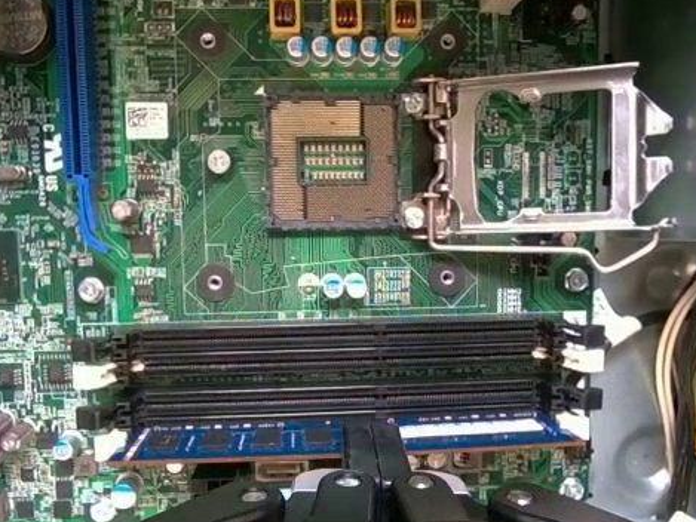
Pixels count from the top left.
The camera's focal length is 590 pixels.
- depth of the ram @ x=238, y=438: 174 mm
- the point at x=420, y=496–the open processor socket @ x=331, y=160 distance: 109 mm
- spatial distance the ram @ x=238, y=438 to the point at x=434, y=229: 89 mm
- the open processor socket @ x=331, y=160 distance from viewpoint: 187 mm
